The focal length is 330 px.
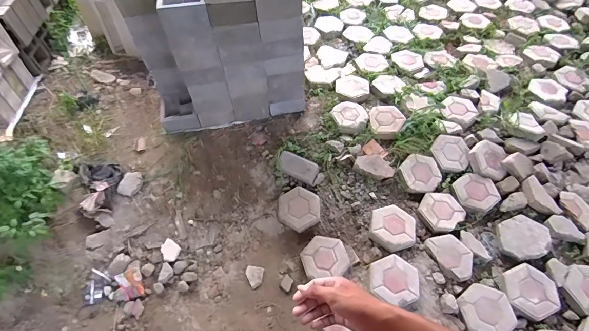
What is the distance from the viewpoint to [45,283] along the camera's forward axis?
142.5 centimetres

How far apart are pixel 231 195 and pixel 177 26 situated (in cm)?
81.9

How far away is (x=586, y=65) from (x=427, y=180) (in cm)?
144.8

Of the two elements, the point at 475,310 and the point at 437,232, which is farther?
the point at 437,232

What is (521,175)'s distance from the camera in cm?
162.4

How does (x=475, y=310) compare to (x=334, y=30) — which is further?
(x=334, y=30)

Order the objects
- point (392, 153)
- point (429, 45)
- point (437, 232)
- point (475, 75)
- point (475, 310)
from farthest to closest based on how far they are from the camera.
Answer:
1. point (429, 45)
2. point (475, 75)
3. point (392, 153)
4. point (437, 232)
5. point (475, 310)

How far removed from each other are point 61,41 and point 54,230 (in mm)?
1415

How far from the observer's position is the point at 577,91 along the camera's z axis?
6.590ft

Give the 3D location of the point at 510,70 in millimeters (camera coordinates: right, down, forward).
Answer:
(1359, -599, 2067)

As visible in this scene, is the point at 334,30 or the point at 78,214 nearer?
the point at 78,214

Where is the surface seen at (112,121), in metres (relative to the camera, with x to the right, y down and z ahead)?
(-1.074, -0.259, 1.938)

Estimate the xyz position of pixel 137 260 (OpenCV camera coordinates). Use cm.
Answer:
(-73.0, 44.2, 152.4)

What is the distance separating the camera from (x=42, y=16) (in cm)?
211.7

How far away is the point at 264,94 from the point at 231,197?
577 millimetres

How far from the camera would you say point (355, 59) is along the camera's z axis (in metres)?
2.150

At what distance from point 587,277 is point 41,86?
3076 millimetres

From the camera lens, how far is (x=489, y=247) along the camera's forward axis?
1.541 metres

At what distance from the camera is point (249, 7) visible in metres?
1.391

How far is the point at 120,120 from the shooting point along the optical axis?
1.953 metres

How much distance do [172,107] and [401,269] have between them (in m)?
1.479

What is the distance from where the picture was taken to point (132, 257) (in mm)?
1529

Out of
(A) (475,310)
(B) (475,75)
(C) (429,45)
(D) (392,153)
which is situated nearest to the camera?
(A) (475,310)
